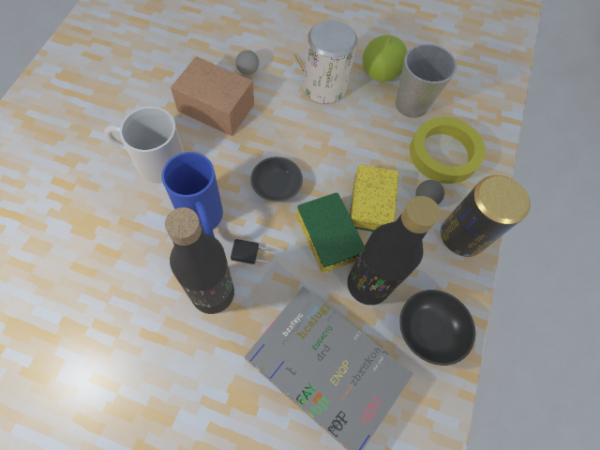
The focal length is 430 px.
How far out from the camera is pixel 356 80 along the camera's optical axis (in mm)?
756

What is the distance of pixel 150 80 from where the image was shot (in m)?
0.730

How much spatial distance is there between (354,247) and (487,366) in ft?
3.082

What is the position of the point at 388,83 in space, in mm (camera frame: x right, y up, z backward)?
(150, 242, -757)

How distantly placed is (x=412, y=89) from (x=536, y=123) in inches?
49.65

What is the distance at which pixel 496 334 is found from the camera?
4.434ft

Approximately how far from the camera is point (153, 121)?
628 millimetres

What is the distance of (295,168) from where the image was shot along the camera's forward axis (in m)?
0.654

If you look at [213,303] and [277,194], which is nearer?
[213,303]

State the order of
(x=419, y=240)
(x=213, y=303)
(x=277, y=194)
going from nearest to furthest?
1. (x=419, y=240)
2. (x=213, y=303)
3. (x=277, y=194)

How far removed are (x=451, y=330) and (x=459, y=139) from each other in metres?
0.309

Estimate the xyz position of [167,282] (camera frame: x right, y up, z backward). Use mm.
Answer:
(-184, -80, -588)

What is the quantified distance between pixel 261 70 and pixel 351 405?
551mm

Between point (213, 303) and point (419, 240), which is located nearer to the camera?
point (419, 240)

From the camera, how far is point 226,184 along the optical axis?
2.155 ft

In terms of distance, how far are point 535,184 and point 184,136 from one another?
1.346 metres

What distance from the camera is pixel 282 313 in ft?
1.816

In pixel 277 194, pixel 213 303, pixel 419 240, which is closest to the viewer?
pixel 419 240

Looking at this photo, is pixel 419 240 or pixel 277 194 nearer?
pixel 419 240

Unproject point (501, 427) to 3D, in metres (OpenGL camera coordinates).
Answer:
(0.554, -0.560, -1.245)

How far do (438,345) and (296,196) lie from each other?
283 millimetres

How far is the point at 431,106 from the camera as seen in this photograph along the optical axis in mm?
742

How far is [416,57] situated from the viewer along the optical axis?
68.6 centimetres
